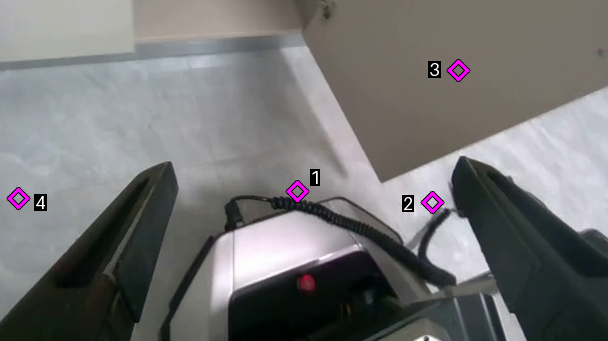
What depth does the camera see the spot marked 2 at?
1050 mm.
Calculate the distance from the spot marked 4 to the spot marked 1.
563 mm.
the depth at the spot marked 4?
668 mm.
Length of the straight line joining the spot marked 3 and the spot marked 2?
542 mm.
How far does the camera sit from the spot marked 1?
894 mm.
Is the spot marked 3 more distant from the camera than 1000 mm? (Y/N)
N.
